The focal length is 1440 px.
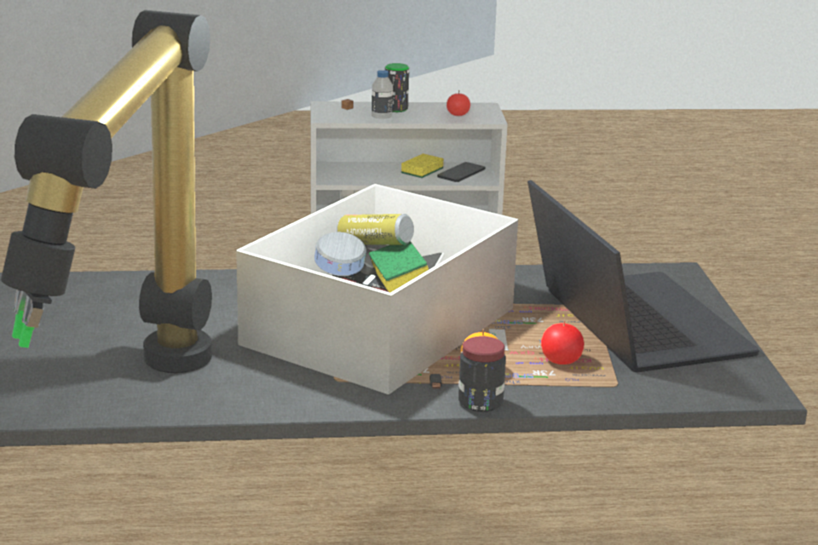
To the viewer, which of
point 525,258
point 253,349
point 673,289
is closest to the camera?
point 253,349

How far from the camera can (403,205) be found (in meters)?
2.607

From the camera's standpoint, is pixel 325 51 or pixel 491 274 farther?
pixel 325 51

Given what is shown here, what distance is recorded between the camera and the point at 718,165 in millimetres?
6305

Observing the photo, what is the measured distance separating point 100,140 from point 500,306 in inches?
36.96

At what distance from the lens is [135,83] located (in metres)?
1.940

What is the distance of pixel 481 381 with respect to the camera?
2.175 meters

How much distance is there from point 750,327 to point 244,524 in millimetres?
1984

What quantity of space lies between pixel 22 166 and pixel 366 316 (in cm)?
64.4

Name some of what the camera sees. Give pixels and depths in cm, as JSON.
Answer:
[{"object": "can", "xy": [378, 228], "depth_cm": 243.5}]

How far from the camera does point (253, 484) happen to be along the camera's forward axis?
12.366 ft

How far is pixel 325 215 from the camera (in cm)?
250.9

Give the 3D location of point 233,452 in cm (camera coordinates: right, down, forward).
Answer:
(-48.0, 49.2, 391.9)

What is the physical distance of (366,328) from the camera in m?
2.223

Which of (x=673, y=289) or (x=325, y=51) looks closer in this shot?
(x=673, y=289)

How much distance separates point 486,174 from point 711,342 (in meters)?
1.612

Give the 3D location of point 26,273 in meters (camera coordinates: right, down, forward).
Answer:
(-0.469, 0.002, 1.763)

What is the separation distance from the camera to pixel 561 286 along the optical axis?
2.548 m
